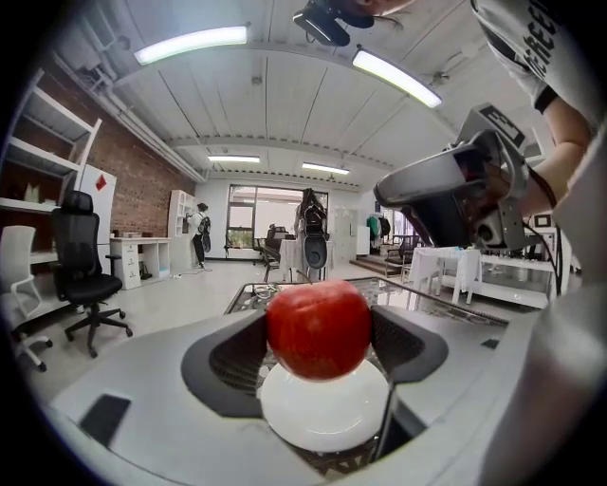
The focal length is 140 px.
### Find the depth of the surface at <207, 128>.
6.0 ft.

### Tell me how far into the scene the surface at <236, 221> sits, measured from the camera.
12.9 ft.

### What's the as-the-crow-flies distance from the surface at <184, 234> to the surface at <237, 247>?
5.0 ft.

### depth of the surface at <199, 295>
4.9 ft.

### Need depth of the surface at <388, 153> from the camera.
8.7 ft.

### How much more depth does the surface at <237, 247> have than the surface at <184, 234>?
4.2 ft.

### So how far away from us is the surface at <252, 275> in this picture?
8.6 ft.

